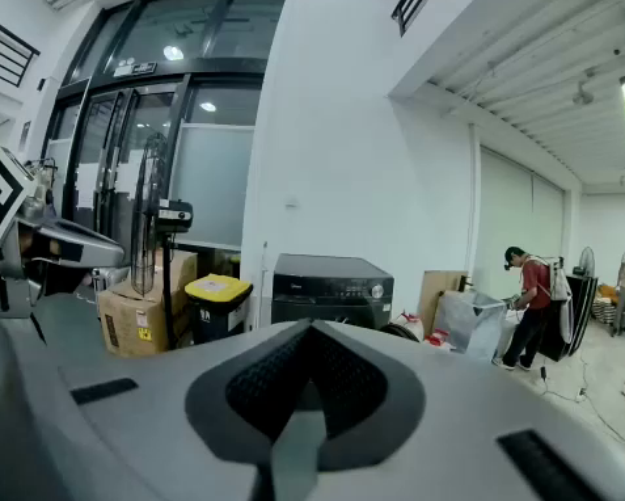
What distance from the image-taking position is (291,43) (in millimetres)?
1312

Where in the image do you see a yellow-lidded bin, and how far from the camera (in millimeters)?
(218, 290), 1302 millimeters

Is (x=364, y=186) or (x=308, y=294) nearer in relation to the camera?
(x=308, y=294)

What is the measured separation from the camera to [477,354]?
1.43m

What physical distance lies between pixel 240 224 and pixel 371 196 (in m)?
1.27

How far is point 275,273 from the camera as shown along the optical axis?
2.942ft

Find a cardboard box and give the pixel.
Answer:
(134, 321)

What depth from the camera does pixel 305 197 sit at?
5.183 ft

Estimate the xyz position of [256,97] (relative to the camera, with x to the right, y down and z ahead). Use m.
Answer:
(-0.611, -1.612, 1.711)

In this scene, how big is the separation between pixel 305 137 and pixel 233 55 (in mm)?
1516

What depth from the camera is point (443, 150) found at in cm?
165.0

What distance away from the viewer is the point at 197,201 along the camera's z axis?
5.921ft

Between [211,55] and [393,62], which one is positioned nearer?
[393,62]

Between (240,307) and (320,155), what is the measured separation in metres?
1.38

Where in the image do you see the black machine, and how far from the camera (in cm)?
(332, 287), 91.0 cm

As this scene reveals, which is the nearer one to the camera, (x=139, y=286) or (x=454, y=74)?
(x=139, y=286)

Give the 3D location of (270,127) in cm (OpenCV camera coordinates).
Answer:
(-35.5, -101.6, 145.2)

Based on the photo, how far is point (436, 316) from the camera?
1.86m

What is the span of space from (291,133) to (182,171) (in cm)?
121.2

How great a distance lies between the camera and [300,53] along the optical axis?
1.34m
